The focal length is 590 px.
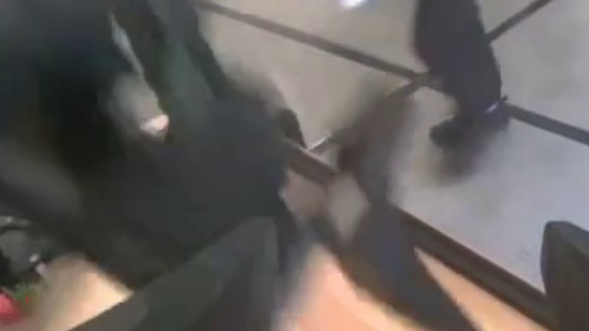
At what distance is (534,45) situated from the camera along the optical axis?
2.525 m

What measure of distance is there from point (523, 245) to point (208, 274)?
1.711 meters

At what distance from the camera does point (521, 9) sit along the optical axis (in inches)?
110.86

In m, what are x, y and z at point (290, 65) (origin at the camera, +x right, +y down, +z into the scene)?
(-0.012, -0.490, 2.884)

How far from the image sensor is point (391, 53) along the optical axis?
2.731 meters

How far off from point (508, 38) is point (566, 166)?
3.165 ft

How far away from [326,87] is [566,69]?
1.024 meters

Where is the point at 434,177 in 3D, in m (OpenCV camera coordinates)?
(0.485, 0.040, 1.978)

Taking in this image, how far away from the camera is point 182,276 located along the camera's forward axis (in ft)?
0.278

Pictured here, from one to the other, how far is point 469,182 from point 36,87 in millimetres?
1853

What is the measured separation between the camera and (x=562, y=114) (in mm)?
2092

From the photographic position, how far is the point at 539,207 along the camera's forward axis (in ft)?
5.739

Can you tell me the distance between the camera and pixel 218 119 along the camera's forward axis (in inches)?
7.00

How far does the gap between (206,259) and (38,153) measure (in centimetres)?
14.6

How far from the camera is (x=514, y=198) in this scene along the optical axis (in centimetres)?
180.4

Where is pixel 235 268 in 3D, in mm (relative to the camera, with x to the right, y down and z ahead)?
(-8, 15, 85)

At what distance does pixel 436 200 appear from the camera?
1.884 metres

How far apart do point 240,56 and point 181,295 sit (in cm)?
306.2
